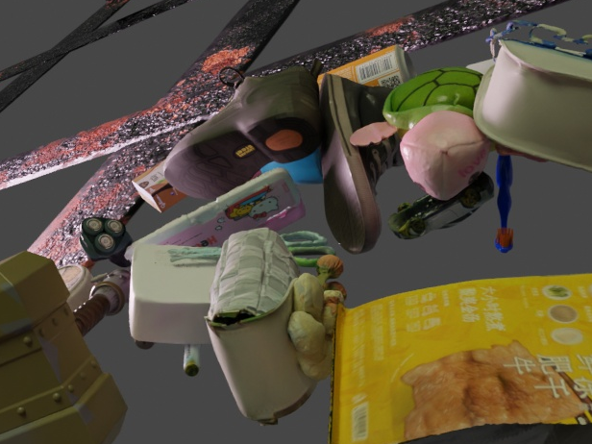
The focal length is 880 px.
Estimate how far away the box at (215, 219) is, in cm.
100.4
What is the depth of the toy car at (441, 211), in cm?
84.6
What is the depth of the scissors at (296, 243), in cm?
89.3
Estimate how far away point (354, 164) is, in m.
0.885
